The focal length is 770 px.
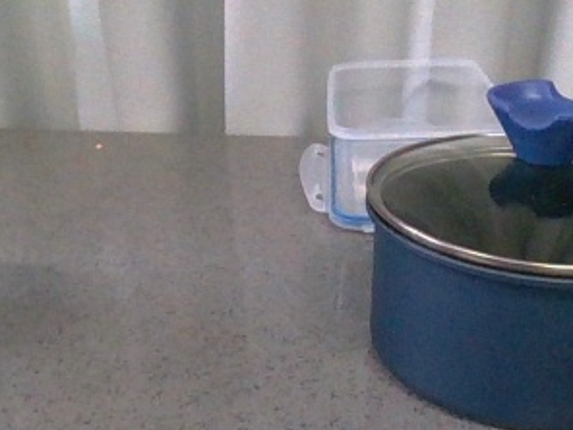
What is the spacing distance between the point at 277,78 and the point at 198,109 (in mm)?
95

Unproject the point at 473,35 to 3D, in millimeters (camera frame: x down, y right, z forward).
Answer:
(-159, 168, 716)

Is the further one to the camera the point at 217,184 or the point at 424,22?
the point at 424,22

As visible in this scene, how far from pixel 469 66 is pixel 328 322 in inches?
14.51

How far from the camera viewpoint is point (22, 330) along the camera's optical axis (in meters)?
0.44

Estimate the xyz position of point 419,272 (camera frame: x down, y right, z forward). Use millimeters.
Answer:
(26, 60, 347)

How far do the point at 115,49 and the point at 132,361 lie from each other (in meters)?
0.42

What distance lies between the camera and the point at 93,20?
2.456ft

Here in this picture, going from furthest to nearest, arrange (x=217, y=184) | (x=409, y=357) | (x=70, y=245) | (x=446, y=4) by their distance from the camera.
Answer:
(x=446, y=4), (x=217, y=184), (x=70, y=245), (x=409, y=357)

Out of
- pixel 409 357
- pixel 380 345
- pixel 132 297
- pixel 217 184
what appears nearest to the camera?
pixel 409 357

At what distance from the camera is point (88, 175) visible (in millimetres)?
690

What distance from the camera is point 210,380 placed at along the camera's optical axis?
0.39 m

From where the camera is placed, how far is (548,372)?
33.0cm

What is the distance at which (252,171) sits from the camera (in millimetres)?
691

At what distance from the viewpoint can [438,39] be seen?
719 millimetres

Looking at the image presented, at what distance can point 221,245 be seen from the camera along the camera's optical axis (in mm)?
549

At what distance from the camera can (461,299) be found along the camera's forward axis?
1.091ft

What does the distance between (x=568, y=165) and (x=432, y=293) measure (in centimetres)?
9.3

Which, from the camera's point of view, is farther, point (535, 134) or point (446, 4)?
point (446, 4)

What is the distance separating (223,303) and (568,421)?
0.705 feet

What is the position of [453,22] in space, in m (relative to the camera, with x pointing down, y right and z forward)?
(-0.169, 0.150, 0.712)

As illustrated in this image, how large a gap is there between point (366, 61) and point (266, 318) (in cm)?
37.3

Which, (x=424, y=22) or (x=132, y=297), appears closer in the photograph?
(x=132, y=297)
